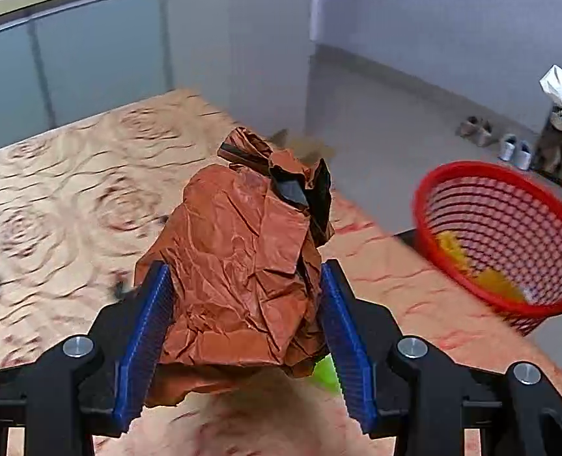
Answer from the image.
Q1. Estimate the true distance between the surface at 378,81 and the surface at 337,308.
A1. 2.29 m

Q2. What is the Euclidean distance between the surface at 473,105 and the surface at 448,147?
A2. 0.43 m

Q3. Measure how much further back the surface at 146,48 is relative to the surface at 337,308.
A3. 0.89 m

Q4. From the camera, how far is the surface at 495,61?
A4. 1.66 m

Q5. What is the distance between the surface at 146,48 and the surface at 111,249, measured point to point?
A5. 0.90 m

